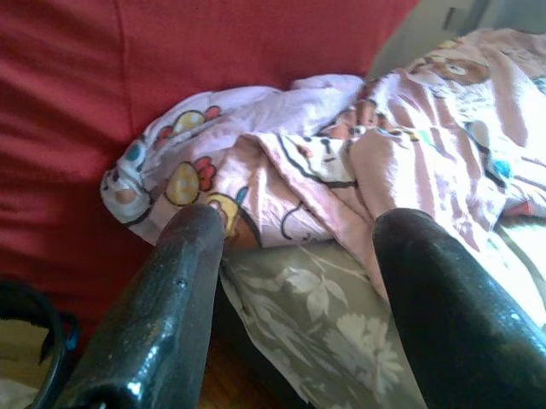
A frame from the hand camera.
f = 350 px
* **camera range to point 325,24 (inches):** 24.5
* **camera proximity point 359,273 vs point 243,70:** point 359,273
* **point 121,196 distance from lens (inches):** 20.5
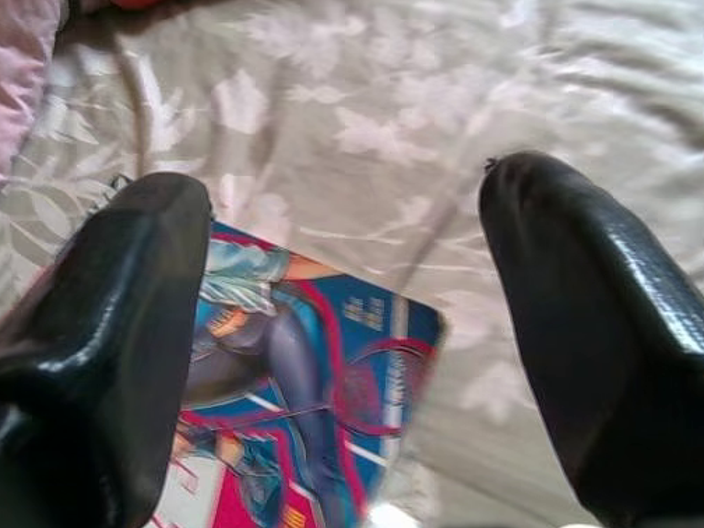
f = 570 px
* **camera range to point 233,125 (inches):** 14.3
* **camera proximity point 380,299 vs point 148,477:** point 148,477
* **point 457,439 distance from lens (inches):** 10.2
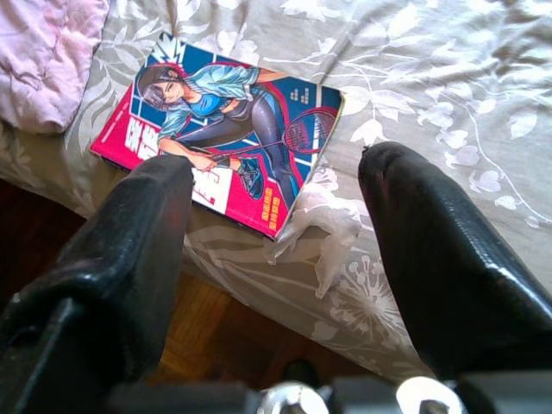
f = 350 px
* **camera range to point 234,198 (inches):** 12.0
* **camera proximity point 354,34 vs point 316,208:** point 316,208
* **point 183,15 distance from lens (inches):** 15.3
